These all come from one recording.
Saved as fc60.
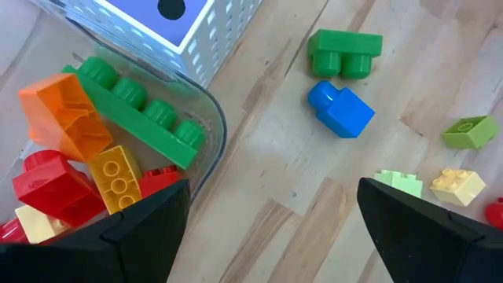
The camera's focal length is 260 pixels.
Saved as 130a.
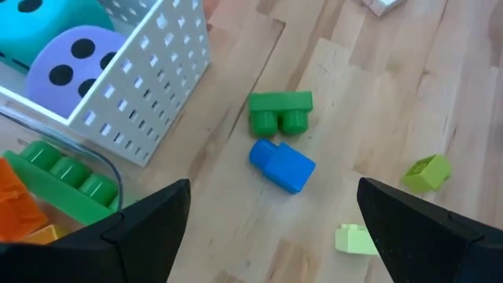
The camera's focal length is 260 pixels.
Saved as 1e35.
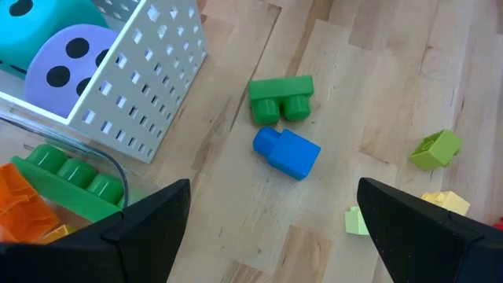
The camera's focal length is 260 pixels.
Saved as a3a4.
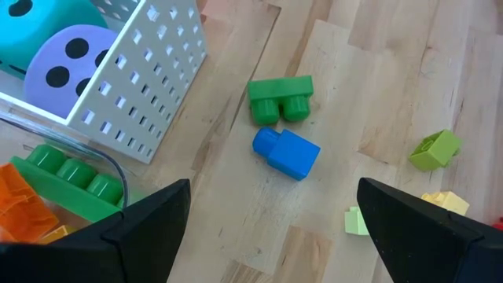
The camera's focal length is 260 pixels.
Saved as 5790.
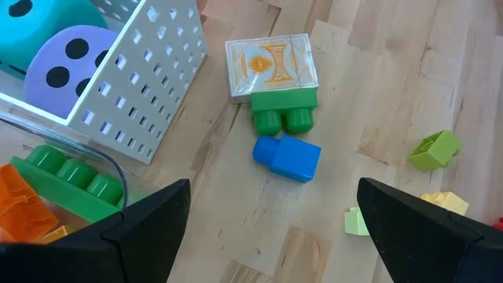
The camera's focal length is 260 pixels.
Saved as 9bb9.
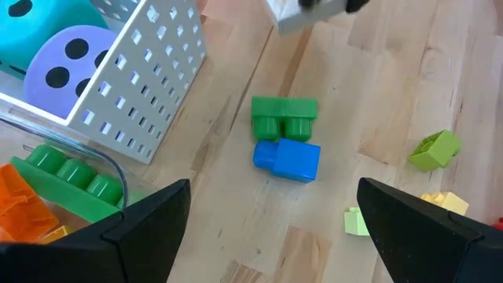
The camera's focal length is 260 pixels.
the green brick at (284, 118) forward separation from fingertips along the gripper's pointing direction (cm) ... 14
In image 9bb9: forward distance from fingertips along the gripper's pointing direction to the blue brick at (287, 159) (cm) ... 11
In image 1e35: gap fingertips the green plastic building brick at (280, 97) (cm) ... 15
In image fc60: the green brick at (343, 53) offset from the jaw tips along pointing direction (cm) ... 16
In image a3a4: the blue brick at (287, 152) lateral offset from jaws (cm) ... right 2
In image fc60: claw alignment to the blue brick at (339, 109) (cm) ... right 7, up 0
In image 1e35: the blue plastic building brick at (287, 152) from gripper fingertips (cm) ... 12
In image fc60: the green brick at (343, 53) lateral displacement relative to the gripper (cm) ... right 7
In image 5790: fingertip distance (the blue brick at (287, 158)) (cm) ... 12
